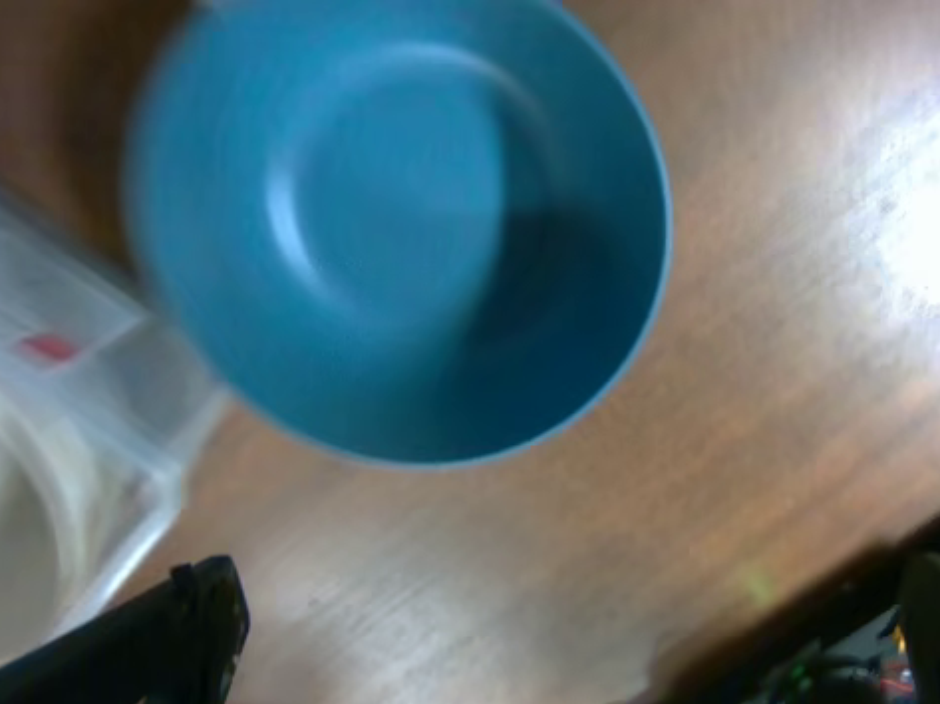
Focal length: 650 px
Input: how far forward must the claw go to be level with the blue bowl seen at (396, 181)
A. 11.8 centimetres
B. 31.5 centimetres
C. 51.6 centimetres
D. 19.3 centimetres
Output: D
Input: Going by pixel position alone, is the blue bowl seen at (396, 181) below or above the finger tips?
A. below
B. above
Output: B
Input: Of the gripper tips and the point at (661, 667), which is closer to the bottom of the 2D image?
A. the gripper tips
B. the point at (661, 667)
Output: B
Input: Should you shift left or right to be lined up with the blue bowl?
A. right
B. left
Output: B
